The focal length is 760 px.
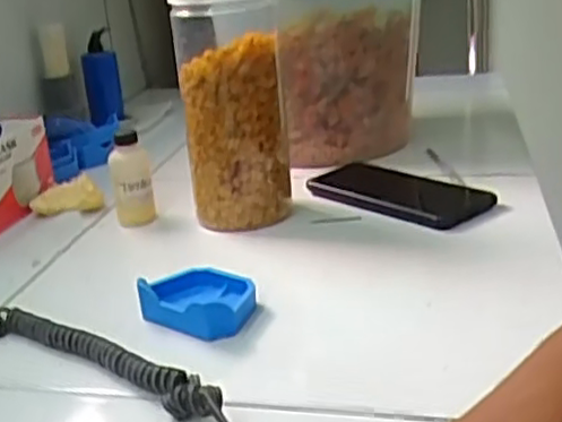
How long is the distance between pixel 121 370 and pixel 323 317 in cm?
14.8

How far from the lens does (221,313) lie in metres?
0.48

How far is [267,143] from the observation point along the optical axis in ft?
2.12

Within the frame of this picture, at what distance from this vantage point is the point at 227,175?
64.2 cm

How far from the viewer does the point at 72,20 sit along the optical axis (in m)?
1.21

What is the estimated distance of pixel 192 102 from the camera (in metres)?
0.66

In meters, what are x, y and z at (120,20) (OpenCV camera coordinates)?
(-0.271, -0.320, 1.272)

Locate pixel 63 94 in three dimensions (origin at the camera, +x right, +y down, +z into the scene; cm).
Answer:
(-28.5, -15.3, 98.5)

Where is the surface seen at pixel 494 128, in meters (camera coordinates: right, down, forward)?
(0.272, -0.105, 1.002)

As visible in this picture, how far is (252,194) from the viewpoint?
649 millimetres

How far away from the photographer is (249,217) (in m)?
0.66

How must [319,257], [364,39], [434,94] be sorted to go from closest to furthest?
1. [319,257]
2. [364,39]
3. [434,94]

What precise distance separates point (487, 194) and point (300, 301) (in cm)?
22.9

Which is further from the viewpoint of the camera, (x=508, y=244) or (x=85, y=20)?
(x=85, y=20)

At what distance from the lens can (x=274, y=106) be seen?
25.03 inches

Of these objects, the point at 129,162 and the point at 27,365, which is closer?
the point at 27,365

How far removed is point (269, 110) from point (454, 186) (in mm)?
196

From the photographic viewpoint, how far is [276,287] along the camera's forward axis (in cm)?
54.2

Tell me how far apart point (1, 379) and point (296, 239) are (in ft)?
0.88

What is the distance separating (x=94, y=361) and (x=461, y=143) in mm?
668

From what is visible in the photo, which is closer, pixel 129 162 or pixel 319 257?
pixel 319 257

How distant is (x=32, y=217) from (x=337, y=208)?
0.964 ft

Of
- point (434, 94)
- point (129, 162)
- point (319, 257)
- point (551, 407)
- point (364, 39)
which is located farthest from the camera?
point (434, 94)
